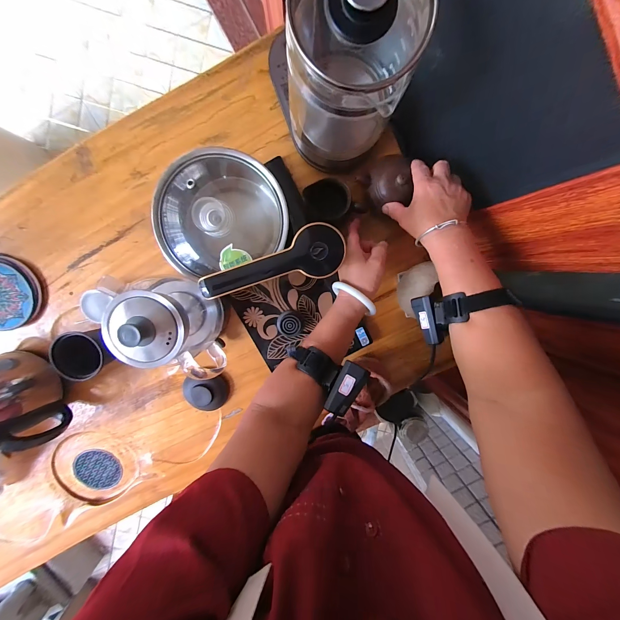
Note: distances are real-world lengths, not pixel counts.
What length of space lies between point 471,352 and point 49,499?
80.4 cm

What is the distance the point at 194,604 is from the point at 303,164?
0.495 meters

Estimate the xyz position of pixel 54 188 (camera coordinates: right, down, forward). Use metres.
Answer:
(-0.406, -0.194, 0.426)

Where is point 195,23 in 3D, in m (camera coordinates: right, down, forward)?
(-0.404, -1.009, 0.940)

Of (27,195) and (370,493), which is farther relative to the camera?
(27,195)

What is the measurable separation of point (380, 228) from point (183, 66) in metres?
1.059

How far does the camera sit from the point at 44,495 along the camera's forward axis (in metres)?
0.528

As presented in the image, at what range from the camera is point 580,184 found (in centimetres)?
24.5

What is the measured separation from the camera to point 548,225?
29.4 centimetres

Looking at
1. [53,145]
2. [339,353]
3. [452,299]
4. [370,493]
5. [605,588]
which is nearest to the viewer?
[605,588]

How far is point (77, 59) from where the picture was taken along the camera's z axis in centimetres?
94.5

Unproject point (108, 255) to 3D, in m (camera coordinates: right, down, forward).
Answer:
(-0.341, -0.093, 0.453)

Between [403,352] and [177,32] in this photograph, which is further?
[177,32]

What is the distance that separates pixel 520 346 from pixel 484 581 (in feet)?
0.644

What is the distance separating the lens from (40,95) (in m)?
0.995

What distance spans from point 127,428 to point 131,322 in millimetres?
331

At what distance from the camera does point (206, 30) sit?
0.949 metres

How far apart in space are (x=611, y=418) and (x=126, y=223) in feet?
2.393

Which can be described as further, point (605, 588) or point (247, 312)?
point (247, 312)

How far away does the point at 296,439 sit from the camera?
0.311 metres

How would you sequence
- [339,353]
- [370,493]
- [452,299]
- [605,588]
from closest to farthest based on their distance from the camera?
[605,588], [370,493], [452,299], [339,353]

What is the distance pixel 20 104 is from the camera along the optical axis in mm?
933

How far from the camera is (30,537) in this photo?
0.548 meters
